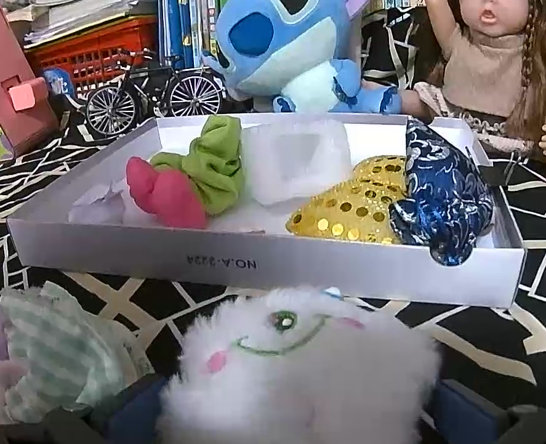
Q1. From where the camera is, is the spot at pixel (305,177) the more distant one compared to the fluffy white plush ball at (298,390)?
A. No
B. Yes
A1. B.

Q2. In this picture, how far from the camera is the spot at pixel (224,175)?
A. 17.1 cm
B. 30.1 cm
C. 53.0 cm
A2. B.

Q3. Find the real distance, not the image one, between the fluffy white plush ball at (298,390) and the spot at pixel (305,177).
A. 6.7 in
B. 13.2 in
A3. A.

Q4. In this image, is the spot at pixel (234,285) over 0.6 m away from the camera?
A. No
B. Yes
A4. A.

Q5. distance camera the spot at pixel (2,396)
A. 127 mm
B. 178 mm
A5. A.

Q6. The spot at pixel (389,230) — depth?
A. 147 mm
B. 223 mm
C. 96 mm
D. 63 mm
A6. B.

